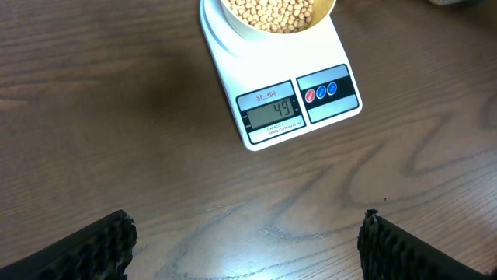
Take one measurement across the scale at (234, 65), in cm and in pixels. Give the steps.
True span: about 15.2 cm
Edges: (219, 77), (342, 44)
Span in the image = sqrt((342 - 219)^2 + (77 - 44)^2) = 127 px
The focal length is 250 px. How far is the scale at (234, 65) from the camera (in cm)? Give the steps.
Depth = focal length * true span / span in the image = 250 * 15.2 / 127 = 29.9 cm
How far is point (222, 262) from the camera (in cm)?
26.3
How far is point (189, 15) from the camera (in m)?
0.300
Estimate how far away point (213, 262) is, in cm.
26.1
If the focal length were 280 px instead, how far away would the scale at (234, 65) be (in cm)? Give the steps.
Depth = focal length * true span / span in the image = 280 * 15.2 / 127 = 33.5 cm
